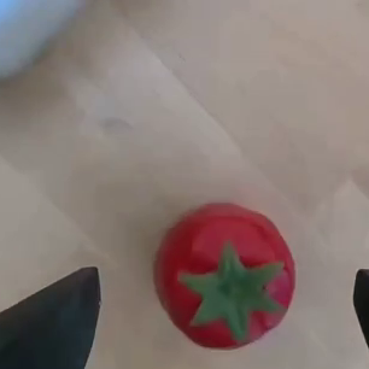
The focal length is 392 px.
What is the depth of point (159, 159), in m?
0.211
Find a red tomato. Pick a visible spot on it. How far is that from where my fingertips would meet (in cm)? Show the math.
Where the fingertips would meet: at (230, 284), depth ≈ 10.9 cm
Red tomato: at (225, 276), depth ≈ 16.3 cm
Ahead = object depth - fingertip depth = 16.3 - 10.9 = 5.4 cm
Right of the fingertips ≈ 0.3 cm
Down from the fingertips ≈ 0.6 cm
Distance = √(ahead² + right² + down²) = √(5.4² + 0.3² + 0.6²) = 5.4 cm
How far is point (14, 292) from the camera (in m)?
0.218
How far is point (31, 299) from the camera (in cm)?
8.4
